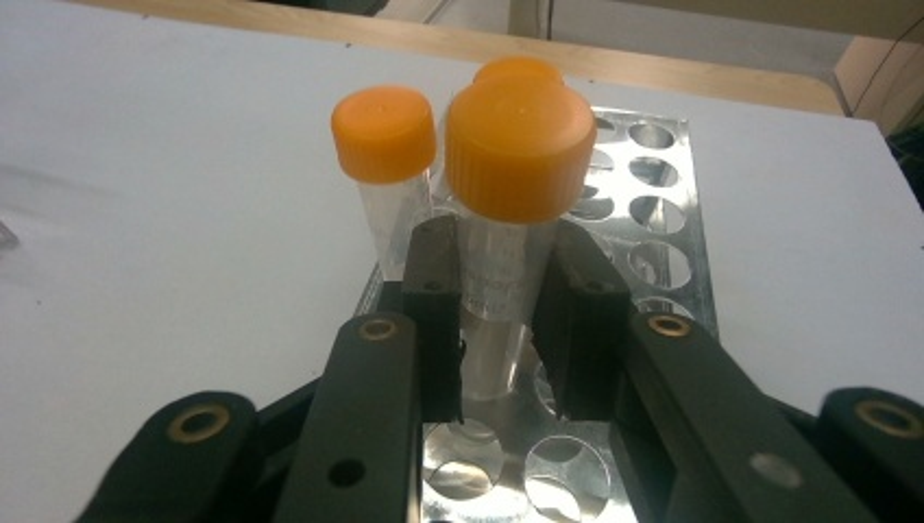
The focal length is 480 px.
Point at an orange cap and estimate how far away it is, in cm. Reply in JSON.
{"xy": [382, 116], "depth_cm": 9.5}
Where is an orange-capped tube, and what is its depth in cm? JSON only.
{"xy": [521, 129], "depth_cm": 6.5}
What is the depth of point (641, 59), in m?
0.428
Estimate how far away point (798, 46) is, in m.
1.895
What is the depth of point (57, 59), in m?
0.372
